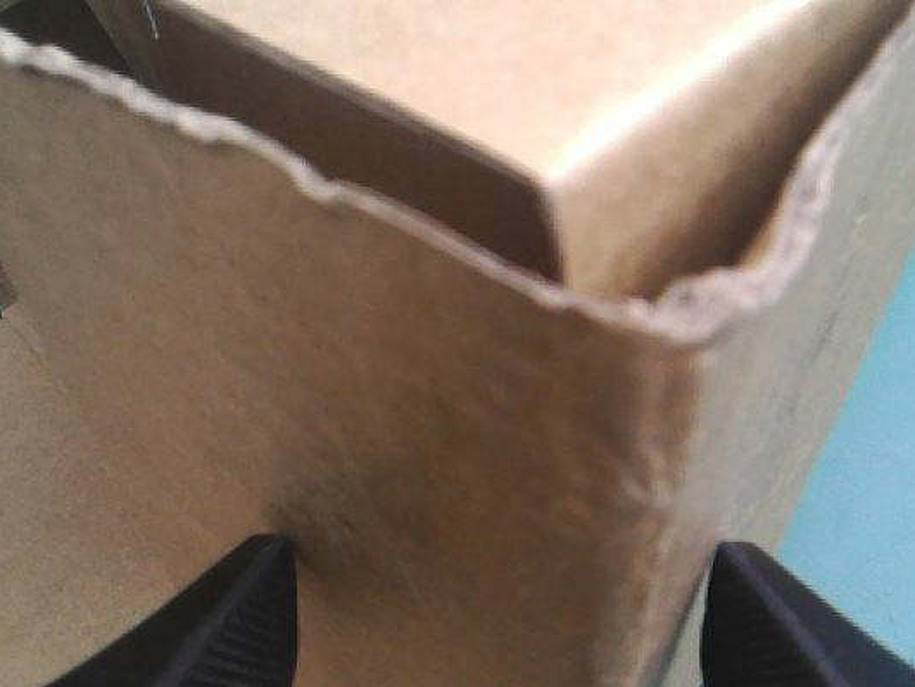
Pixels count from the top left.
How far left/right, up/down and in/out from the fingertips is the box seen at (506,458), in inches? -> 0.0 in to the right, 1.6 in up, 1.4 in back.
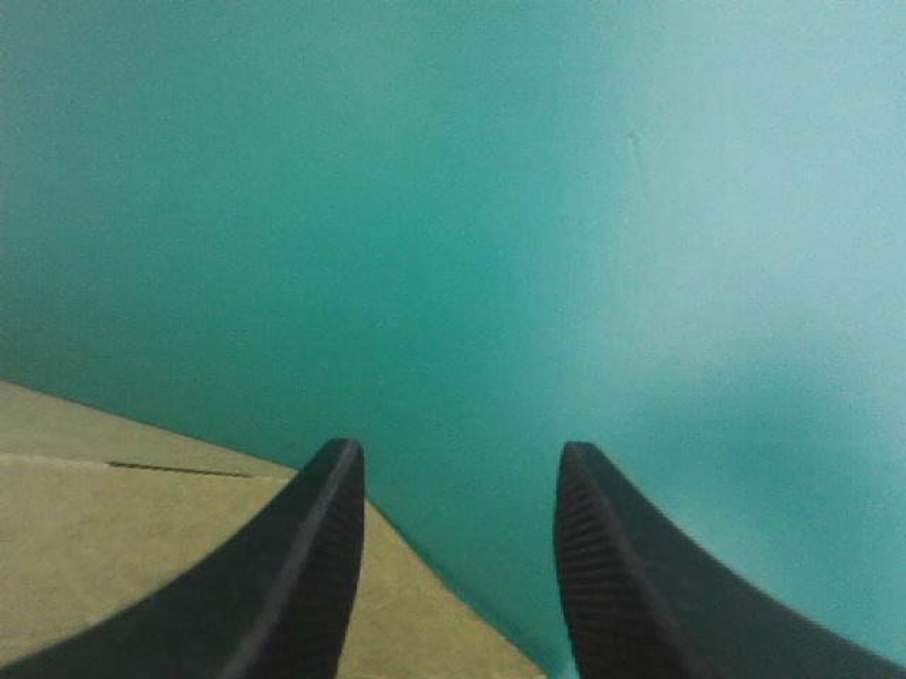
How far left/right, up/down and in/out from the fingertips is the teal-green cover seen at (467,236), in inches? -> 0.2 in to the right, 0.1 in up, 6.4 in forward.
